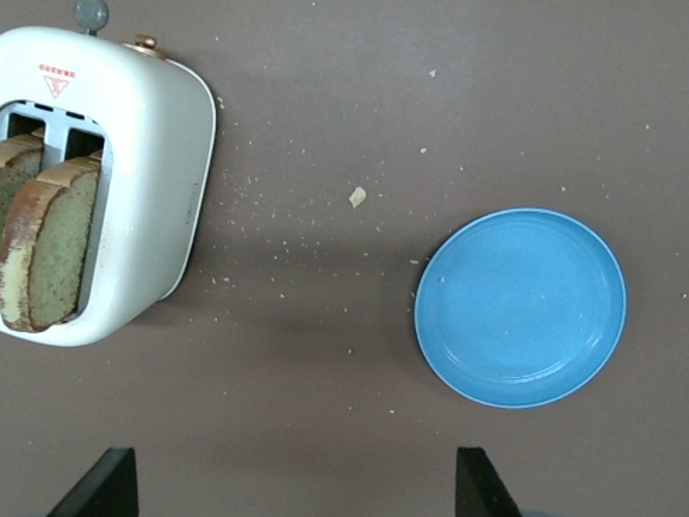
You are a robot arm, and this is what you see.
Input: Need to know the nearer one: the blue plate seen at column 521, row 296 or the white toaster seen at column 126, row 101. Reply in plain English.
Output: Comparing how far the blue plate seen at column 521, row 296 and the white toaster seen at column 126, row 101 are from the camera, the nearer is the white toaster.
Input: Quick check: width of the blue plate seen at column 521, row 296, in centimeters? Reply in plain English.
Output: The blue plate seen at column 521, row 296 has a width of 20 centimeters.
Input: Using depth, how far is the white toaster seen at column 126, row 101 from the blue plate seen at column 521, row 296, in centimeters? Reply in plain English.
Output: Going straight from the white toaster seen at column 126, row 101 to the blue plate seen at column 521, row 296 covers 39 centimeters.
